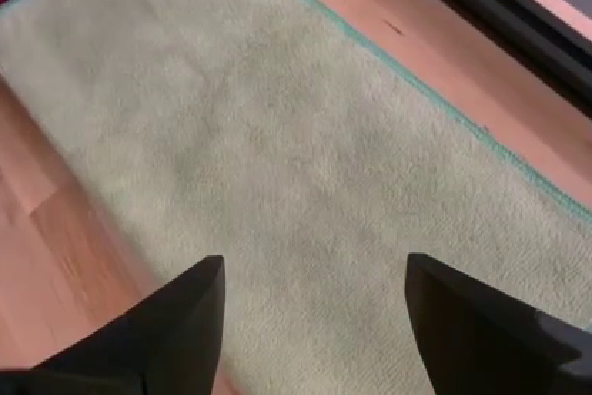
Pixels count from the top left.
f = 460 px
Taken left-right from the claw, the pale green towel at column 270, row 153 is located 1.4 cm left.
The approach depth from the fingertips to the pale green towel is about 16.5 cm.
